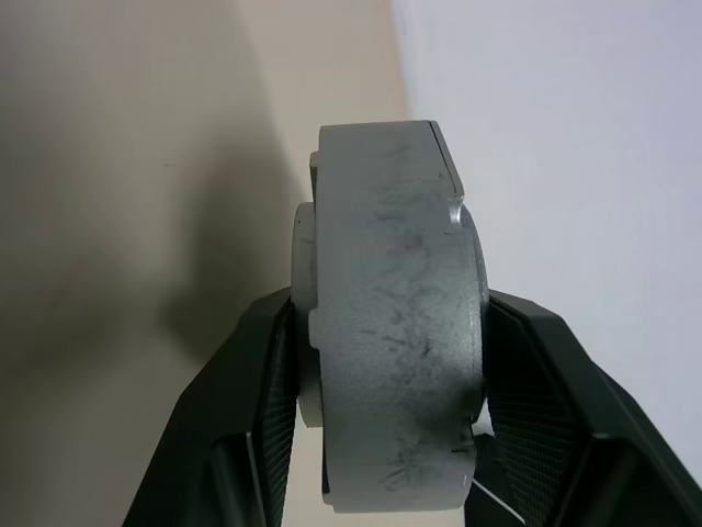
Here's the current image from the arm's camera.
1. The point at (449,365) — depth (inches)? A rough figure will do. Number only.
3
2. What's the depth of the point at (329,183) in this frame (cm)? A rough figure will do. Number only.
9
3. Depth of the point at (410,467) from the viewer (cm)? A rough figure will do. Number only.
8
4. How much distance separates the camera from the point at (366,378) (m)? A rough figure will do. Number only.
0.07
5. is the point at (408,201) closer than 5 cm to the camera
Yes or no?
no
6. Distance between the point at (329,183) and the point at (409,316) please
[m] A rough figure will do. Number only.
0.03
